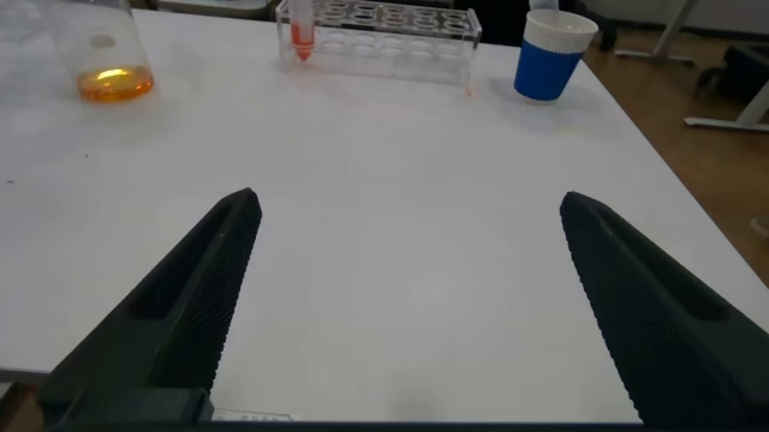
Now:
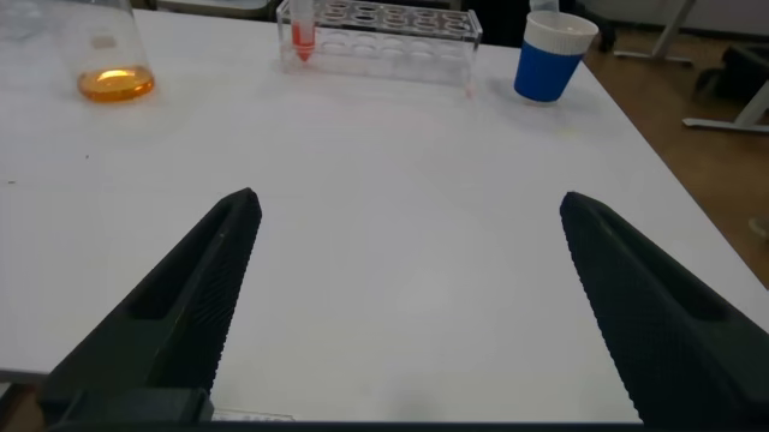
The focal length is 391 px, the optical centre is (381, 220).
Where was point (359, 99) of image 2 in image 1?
[359, 98]
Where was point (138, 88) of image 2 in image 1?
[137, 87]
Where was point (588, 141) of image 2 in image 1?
[588, 140]
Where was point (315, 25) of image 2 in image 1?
[314, 25]
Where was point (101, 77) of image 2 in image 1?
[100, 77]
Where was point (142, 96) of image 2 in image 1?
[141, 96]
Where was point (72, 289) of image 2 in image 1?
[71, 289]
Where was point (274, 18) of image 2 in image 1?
[274, 18]
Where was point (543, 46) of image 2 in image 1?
[543, 44]
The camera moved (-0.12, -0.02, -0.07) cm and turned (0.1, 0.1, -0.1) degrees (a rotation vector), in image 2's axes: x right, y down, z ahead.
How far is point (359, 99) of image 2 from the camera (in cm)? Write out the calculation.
Match in image 1: (359, 98)
Lens distortion: small
With the camera's turn undone = (359, 98) rotated by (-0.1, -0.1, 0.1) degrees = (359, 99)
Disparity in x = 359 − 359 = 0 px, too small to triangulate
Depth by eye ≈ 46.5 cm
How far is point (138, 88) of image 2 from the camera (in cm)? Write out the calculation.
Match in image 1: (137, 87)
Lens distortion: small
With the camera's turn undone = (137, 87) rotated by (-0.1, -0.1, 0.1) degrees = (136, 87)
Disparity in x = 136 − 138 = -2 px, too small to triangulate
Depth by eye ≈ 42.0 cm
